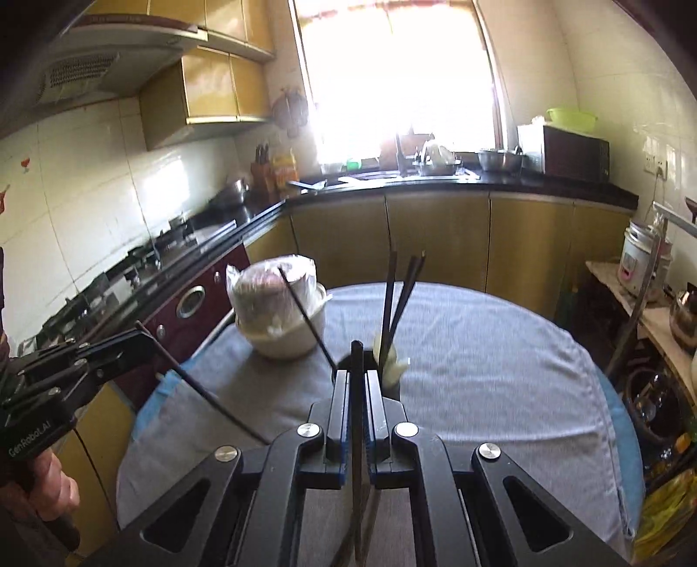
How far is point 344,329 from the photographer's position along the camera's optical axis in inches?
21.36

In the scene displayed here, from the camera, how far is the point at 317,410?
93mm

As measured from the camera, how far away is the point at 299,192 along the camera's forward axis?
1187 mm

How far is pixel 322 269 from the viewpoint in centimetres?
123.8

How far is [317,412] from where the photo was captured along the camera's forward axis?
9.2cm

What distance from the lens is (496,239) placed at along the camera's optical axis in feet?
3.213

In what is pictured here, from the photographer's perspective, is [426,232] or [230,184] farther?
[230,184]

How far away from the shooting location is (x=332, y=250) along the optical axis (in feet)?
3.845

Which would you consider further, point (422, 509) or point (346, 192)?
point (346, 192)

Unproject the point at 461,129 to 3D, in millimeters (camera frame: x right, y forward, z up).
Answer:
(653, 1267, 1080)

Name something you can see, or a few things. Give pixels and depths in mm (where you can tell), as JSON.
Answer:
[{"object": "bench", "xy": [501, 371], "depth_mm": 380}, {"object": "wrapped bowl", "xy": [279, 314], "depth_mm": 427}, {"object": "single chopstick", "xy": [196, 384]}, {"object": "single dark stick", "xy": [357, 358], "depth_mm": 130}, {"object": "spoon", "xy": [394, 364], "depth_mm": 292}]

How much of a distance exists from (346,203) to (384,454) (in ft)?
3.527

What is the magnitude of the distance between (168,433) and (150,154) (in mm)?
1238

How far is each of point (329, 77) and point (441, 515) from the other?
185.9cm

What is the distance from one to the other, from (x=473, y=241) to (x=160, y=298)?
3.617 feet

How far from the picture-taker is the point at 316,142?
4.600ft

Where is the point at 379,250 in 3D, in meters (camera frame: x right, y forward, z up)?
(0.112, 1.129, 0.243)

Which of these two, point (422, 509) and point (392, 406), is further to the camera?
point (392, 406)
